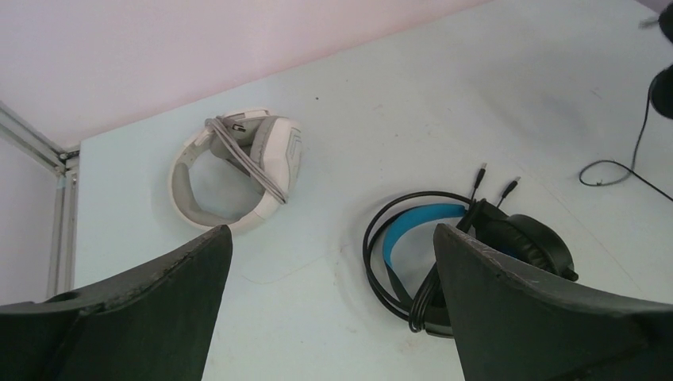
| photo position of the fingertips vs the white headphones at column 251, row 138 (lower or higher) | lower |
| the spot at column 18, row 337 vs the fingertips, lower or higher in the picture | lower |
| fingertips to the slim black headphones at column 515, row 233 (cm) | 28.0 |
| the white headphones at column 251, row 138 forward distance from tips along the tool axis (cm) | 27.5 |
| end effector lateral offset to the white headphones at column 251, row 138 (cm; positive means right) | -11.8 |
